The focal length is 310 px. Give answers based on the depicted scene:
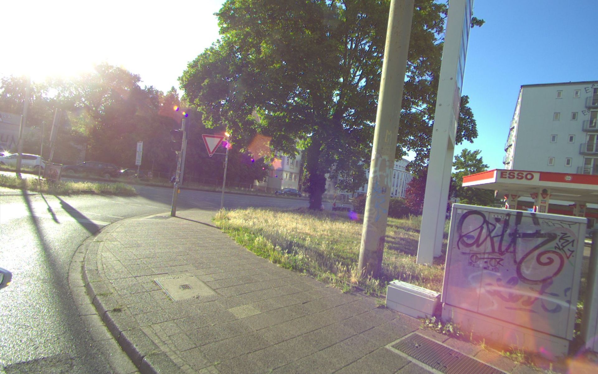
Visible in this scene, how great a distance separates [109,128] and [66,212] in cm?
5089

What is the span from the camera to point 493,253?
331 cm

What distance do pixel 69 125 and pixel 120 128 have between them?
11819 millimetres

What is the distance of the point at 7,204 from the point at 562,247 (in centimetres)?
1280

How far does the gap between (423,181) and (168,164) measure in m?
39.3

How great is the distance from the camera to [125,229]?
7.27 m

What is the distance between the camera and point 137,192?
2053cm

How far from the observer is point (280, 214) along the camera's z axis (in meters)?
13.8

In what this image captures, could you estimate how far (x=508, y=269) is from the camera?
10.5 feet

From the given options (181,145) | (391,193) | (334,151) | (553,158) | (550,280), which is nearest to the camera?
(550,280)

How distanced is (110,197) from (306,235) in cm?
1225

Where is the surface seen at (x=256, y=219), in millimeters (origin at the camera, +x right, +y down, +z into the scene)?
(-1423, 761, 10016)

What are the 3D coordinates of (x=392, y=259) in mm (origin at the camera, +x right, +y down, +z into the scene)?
(1856, 1243, 6170)

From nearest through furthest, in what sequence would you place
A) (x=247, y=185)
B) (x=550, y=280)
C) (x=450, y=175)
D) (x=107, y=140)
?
(x=550, y=280), (x=450, y=175), (x=107, y=140), (x=247, y=185)

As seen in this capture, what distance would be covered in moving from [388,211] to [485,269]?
70.6 inches

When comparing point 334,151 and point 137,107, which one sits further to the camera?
point 137,107

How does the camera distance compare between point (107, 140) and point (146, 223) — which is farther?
point (107, 140)

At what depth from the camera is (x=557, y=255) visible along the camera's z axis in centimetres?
298

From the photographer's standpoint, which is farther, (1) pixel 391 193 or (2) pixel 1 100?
(2) pixel 1 100

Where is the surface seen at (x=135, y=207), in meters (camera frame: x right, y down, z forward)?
(-6.87, 0.50, 12.81)

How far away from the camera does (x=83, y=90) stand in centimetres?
5781

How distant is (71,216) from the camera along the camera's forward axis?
28.4ft

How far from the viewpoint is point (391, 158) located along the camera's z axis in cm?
484
